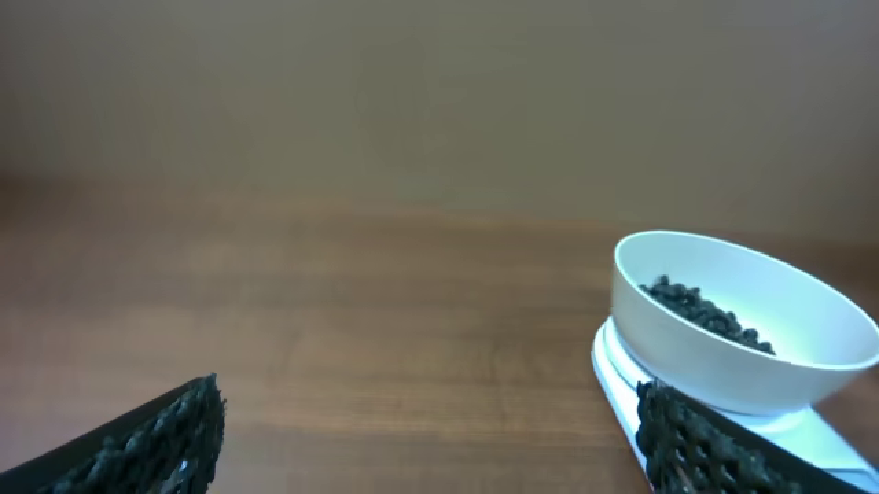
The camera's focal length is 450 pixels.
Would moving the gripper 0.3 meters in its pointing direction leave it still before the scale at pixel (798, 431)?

Nope

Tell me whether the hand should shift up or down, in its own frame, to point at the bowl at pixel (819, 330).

In the gripper's own frame, pointing straight at the bowl at pixel (819, 330) requires the gripper to move down.

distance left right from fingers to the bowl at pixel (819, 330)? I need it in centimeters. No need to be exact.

That's 28 centimeters right.

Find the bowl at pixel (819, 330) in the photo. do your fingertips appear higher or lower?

In the photo, the fingertips appear lower than the bowl at pixel (819, 330).

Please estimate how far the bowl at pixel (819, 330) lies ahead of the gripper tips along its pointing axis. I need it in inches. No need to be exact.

That'd be 8 inches.

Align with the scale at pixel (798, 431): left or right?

Confirmed: right.

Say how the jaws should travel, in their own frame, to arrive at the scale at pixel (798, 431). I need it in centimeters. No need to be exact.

It's 25 centimeters right, 18 centimeters down and 15 centimeters forward.

